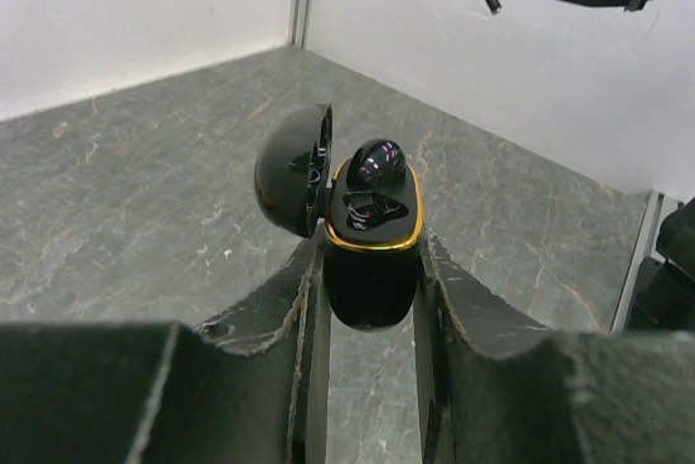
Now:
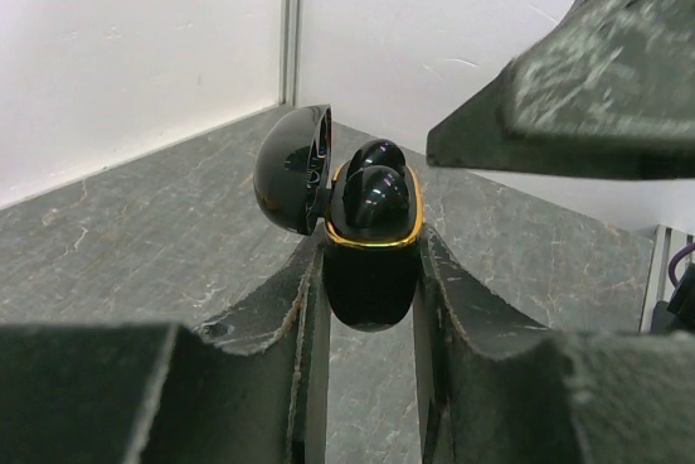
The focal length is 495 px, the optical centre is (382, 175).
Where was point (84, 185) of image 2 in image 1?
[94, 104]
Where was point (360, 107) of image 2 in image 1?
[369, 53]
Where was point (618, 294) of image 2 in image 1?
[608, 248]
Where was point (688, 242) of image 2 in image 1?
[678, 207]
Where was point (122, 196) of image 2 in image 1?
[132, 116]
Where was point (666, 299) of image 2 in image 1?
[653, 255]
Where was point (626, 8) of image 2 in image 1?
moved
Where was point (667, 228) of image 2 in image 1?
[660, 194]
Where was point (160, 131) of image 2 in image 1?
[169, 59]
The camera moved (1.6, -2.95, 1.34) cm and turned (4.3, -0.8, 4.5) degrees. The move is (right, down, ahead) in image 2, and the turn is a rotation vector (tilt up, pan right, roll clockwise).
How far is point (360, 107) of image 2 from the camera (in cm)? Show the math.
In image 1: (369, 53)
Lens distortion: small
Without the rotation = (369, 53) rotated by (-4.3, 0.8, -4.5) degrees = (368, 93)
Disparity in y = 93 - 107 = -14 px
Pixels from centre = 93 - 175 = -82 px
Depth = (focal length × move down - pixels from centre × move ahead) / disparity = (495 × (-2.95) - (-82) × 1.34) / (-14) = (-1460.25 - (-109.88)) / (-14) = -1350.37 / (-14) = 96.5 cm
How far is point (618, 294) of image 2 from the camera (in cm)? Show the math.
In image 1: (608, 248)
Lens distortion: small
Without the rotation = (608, 248) rotated by (-4.3, 0.8, -4.5) degrees = (626, 268)
Disparity in y = 268 - 294 = -26 px
Pixels from centre = 268 - 175 = 93 px
Depth = (focal length × move down - pixels from centre × move ahead) / disparity = (495 × (-2.95) - 93 × 1.34) / (-26) = (-1460.25 - 124.62) / (-26) = -1584.87 / (-26) = 61.0 cm
